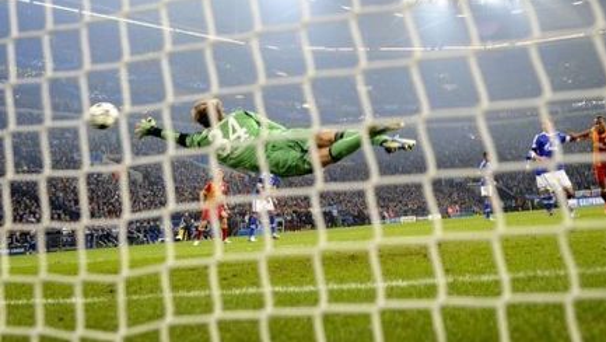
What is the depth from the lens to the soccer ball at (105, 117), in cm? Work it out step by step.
Edge pixels: (87, 115), (119, 115)
True size across the line of sight ≈ 20.9 cm
Apparent size = 119 − 87 = 32 px
Focal length ≈ 650 px
Depth = focal length × true size ÷ apparent size = 650 × 20.9 ÷ 32 = 424.5 cm
